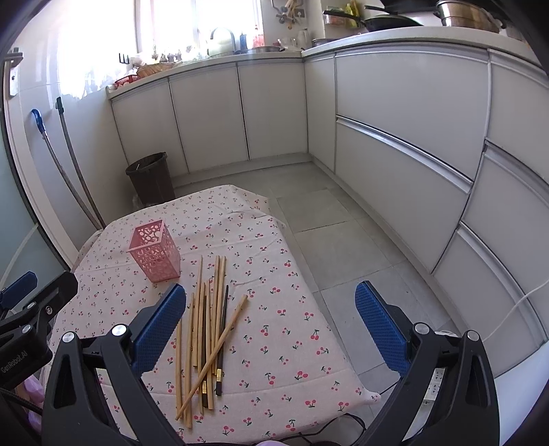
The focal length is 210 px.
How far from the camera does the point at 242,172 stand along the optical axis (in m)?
1.379

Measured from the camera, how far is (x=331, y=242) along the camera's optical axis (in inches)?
31.81

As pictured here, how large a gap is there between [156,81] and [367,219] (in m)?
1.361

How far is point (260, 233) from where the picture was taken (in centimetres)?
48.4

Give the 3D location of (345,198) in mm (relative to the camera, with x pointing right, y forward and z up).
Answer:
(386, 1050, 148)

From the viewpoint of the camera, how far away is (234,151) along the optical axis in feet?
4.169

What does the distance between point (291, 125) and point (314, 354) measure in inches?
50.53

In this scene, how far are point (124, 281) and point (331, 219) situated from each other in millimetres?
821

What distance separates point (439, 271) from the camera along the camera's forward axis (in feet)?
1.555

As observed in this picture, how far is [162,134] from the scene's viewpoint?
1078 millimetres

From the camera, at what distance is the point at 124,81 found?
0.845m

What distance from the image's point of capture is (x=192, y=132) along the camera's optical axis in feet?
3.695

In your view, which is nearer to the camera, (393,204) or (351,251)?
(393,204)

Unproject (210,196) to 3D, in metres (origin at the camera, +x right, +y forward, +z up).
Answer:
(-0.187, 0.630, 0.095)

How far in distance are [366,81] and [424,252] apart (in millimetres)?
632

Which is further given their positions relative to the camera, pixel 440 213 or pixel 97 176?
pixel 97 176

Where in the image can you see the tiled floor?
(333,240)
